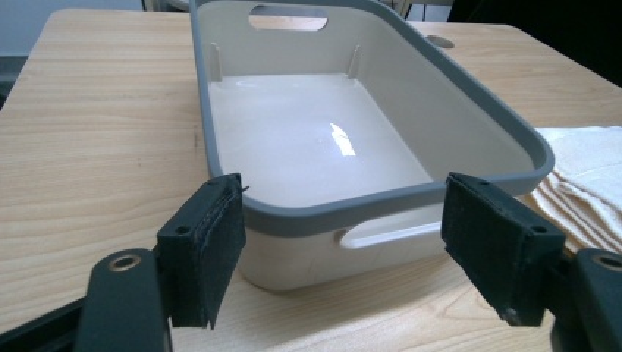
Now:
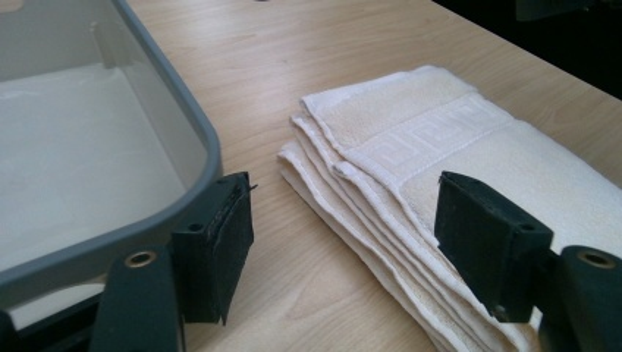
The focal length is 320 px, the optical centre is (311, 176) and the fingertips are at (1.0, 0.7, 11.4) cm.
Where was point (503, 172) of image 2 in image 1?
out of view
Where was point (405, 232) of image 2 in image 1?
out of view
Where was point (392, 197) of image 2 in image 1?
[620, 216]
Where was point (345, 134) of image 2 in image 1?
[564, 163]
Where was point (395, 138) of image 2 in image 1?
[607, 175]
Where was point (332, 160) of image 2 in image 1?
[555, 180]
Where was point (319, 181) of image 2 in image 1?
[539, 194]
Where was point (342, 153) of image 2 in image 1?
[563, 176]
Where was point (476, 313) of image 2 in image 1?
out of view
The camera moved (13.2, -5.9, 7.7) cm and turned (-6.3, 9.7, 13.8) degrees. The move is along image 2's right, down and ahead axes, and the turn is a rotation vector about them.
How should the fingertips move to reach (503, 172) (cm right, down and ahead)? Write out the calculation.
Same point in image 1: out of view, so can't triangulate
Depth ≈ 20.9 cm
Right of the camera ≈ 12.7 cm
Down from the camera ≈ -0.3 cm
From the fingertips = (right, down, depth) - fingertips = (12.7, -0.3, 20.9) - (1.0, 0.7, 11.4) = (11.7, -1.0, 9.5) cm
Is that point where the fingertips would close? no
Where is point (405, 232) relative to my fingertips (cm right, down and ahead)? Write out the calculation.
Same point in image 1: out of view, so can't triangulate
Depth ≈ 17.3 cm
Right of the camera = (x - centre x) * depth / focal length = (405 - 311) * 17.3 / 320 = 5.1 cm
Down from the camera = (y - centre y) * depth / focal length = (232 - 176) * 17.3 / 320 = 3.0 cm
From the fingertips = (right, down, depth) - fingertips = (5.1, 3.0, 17.3) - (1.0, 0.7, 11.4) = (4.1, 2.3, 5.9) cm
Is that point where the fingertips would close? no
